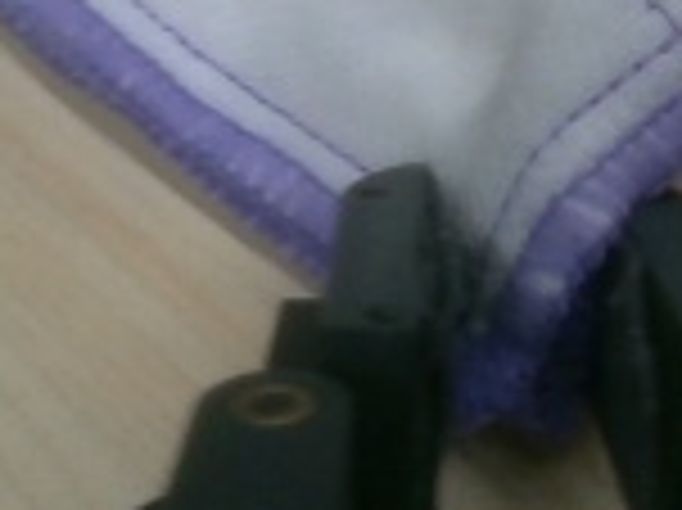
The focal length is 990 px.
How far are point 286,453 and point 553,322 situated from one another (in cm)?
3.3

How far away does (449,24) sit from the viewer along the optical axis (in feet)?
0.321

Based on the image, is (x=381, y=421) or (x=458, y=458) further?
(x=458, y=458)

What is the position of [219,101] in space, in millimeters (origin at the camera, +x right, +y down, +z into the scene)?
(-12, -16, 101)

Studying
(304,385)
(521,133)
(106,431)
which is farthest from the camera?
(106,431)

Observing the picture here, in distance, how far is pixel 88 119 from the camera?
4.89 inches

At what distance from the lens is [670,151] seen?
8.7cm

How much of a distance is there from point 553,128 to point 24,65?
72 mm

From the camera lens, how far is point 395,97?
9.8cm

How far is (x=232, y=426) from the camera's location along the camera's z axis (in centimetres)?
6.6

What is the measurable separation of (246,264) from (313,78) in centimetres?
2.8

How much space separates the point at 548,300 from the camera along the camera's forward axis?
0.086 meters

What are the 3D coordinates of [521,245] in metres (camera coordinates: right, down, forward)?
(0.016, -0.001, 0.088)

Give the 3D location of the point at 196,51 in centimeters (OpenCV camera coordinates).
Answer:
(-1.5, -2.1, 10.2)

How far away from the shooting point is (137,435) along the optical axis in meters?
0.115

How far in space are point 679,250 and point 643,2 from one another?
0.025 m

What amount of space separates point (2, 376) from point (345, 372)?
0.061m

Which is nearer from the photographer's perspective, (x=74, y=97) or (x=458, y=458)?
(x=458, y=458)

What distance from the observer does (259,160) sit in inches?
3.93

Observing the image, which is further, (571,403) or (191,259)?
(191,259)

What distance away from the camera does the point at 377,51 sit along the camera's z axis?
0.099 meters

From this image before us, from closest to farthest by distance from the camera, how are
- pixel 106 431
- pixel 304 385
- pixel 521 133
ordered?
1. pixel 304 385
2. pixel 521 133
3. pixel 106 431
